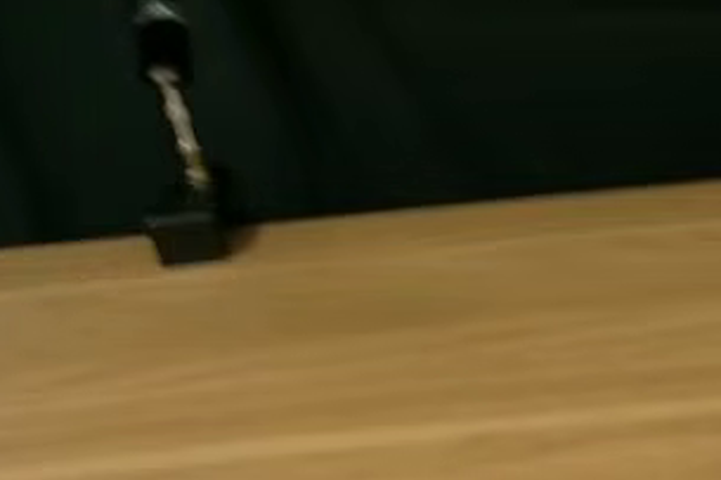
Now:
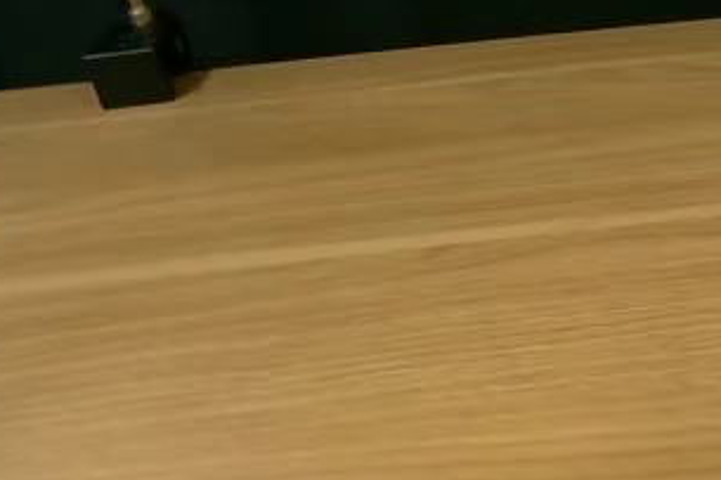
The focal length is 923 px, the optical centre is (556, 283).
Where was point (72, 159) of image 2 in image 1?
[133, 326]
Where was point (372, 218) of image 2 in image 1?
[416, 401]
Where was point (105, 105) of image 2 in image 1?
[163, 262]
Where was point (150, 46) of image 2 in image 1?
[208, 211]
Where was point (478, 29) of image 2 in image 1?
[513, 178]
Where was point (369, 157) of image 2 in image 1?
[413, 331]
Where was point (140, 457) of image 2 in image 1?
out of view
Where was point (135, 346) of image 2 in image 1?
out of view
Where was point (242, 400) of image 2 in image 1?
out of view
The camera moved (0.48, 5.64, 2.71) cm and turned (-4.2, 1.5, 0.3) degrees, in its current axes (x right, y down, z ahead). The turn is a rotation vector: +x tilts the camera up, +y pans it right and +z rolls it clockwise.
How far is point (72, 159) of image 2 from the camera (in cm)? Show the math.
Same point in image 1: (133, 326)
Lens distortion: small
Without the rotation = (133, 326) rotated by (4.2, -1.5, -0.3) degrees = (104, 261)
Shift in y = 261 − 159 = 102 px
Pixels from centre = 261 − 283 = -22 px
Depth = (focal length × move down − pixels from centre × move ahead) ÷ shift = (923 × 5.64 − (-22) × 2.71) ÷ 102 = (5205.72 − (-59.62)) ÷ 102 = 5265.34 ÷ 102 = 51.6 cm
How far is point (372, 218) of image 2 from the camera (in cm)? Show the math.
Same point in image 1: (416, 401)
Lens distortion: small
Without the rotation = (416, 401) rotated by (4.2, -1.5, -0.3) degrees = (393, 334)
Shift in y = 334 − 218 = 116 px
Pixels from centre = 334 − 283 = 51 px
Depth = (focal length × move down − pixels from centre × move ahead) ÷ shift = (923 × 5.64 − 51 × 2.71) ÷ 116 = (5205.72 − 138.21) ÷ 116 = 5067.51 ÷ 116 = 43.7 cm
